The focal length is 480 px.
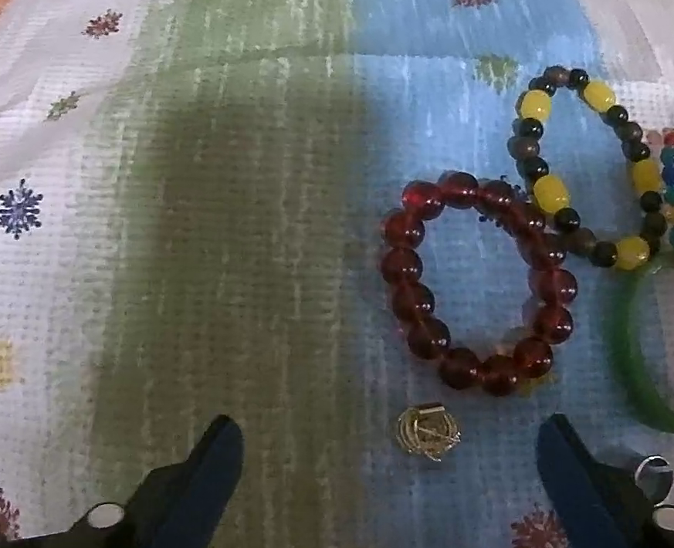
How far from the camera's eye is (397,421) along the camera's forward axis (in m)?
0.139

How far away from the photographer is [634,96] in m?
0.173

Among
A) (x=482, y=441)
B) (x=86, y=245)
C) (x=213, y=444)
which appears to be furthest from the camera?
(x=86, y=245)

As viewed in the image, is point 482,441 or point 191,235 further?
point 191,235

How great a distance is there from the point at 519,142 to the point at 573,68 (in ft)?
0.182

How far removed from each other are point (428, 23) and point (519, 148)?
7.5 cm

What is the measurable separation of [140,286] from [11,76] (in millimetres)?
158

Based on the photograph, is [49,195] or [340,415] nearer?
[340,415]

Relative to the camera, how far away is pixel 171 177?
165mm

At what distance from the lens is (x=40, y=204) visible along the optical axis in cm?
16.1

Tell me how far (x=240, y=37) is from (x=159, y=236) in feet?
0.321

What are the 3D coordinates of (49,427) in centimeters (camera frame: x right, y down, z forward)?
(-10.0, 5.0, 13.6)

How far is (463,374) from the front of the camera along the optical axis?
141mm

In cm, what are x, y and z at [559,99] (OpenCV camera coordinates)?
(9.2, -7.6, 17.5)

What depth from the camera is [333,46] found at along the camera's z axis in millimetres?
185

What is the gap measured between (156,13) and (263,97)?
3.57 inches

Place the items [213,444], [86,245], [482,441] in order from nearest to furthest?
1. [213,444]
2. [482,441]
3. [86,245]

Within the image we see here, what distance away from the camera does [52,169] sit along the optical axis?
16.6cm

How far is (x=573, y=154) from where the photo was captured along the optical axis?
0.166m

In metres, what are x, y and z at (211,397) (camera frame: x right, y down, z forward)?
(-0.039, 0.038, 0.141)

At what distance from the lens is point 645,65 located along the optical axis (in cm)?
18.0

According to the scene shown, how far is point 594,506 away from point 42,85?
0.264m

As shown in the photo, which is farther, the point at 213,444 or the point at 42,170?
the point at 42,170
